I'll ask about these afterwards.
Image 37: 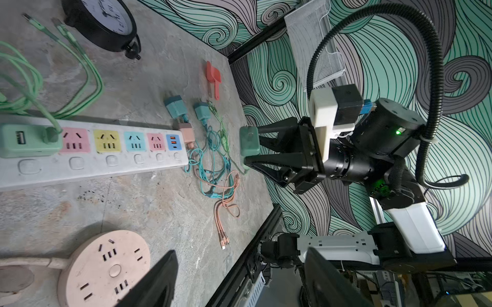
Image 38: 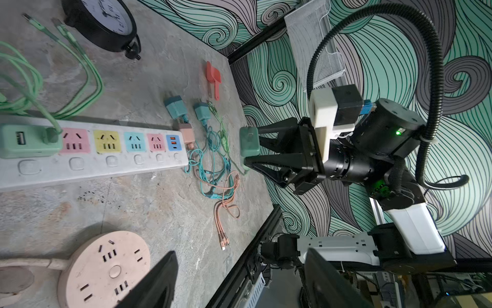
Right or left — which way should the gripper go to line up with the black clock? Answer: left
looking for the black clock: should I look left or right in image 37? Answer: left
